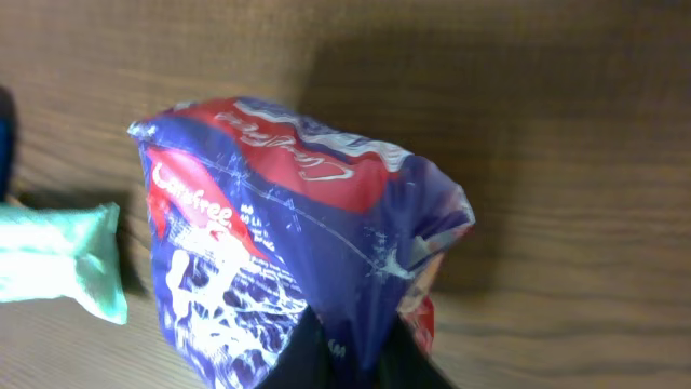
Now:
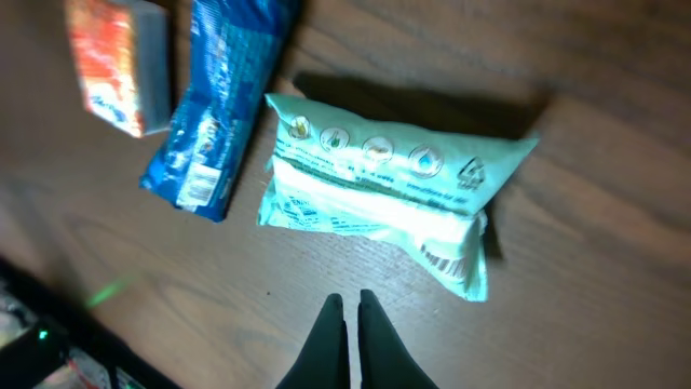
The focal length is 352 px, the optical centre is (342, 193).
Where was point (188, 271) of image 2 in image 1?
out of view
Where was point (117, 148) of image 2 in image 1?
out of view
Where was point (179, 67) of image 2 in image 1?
out of view
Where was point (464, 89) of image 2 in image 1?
[100, 185]
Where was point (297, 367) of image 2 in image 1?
on the gripper
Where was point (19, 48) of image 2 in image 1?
out of view
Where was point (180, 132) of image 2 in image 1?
out of view
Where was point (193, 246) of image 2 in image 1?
out of view
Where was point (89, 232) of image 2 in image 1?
out of view
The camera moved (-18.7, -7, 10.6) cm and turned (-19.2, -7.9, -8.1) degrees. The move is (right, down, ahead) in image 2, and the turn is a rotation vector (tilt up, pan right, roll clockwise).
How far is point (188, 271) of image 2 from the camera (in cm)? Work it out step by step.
Same point in image 1: out of view, so can't triangulate
Depth by eye ≈ 30.4 cm
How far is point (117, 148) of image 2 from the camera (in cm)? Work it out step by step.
Same point in image 1: out of view, so can't triangulate
Depth by eye ≈ 27.9 cm
